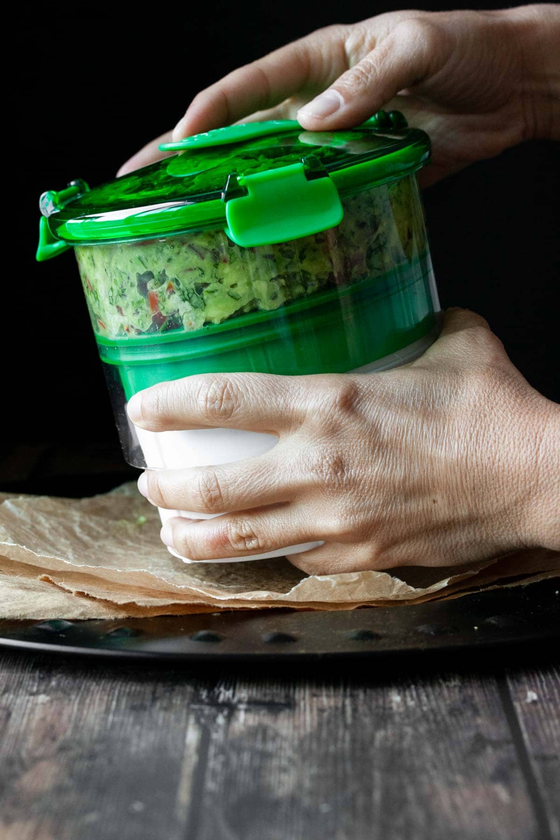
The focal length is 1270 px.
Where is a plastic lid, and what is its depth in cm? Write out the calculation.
Pixel: (238, 185)
Opposite edges: (44, 225), (426, 144)
Apparent size = sqrt((426 - 44)**2 + (225 - 144)**2) = 390 px
Actual size ~ 14.1 cm
Distance = focal length * actual size / apparent size = 1270 * 14.1 / 390 = 45.9 cm
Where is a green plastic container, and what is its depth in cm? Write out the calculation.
Pixel: (252, 266)
Opposite edges: (91, 317), (420, 213)
Apparent size = sqrt((420 - 91)**2 + (317 - 213)**2) = 345 px
Actual size ~ 12.7 cm
Distance = focal length * actual size / apparent size = 1270 * 12.7 / 345 = 46.8 cm
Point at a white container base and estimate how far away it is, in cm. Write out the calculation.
Pixel: (238, 449)
Opposite edges: (159, 507), (437, 336)
Apparent size = sqrt((437 - 159)**2 + (507 - 336)**2) = 326 px
Actual size ~ 12.4 cm
Distance = focal length * actual size / apparent size = 1270 * 12.4 / 326 = 48.3 cm
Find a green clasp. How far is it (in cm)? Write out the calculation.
Pixel: (280, 204)
Opposite edges: (226, 215), (338, 192)
Apparent size = sqrt((338 - 226)**2 + (215 - 192)**2) = 114 px
Actual size ~ 4.0 cm
Distance = focal length * actual size / apparent size = 1270 * 4.0 / 114 = 44.6 cm
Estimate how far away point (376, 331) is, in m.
0.477
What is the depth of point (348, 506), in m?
0.456
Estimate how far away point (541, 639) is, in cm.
41.6
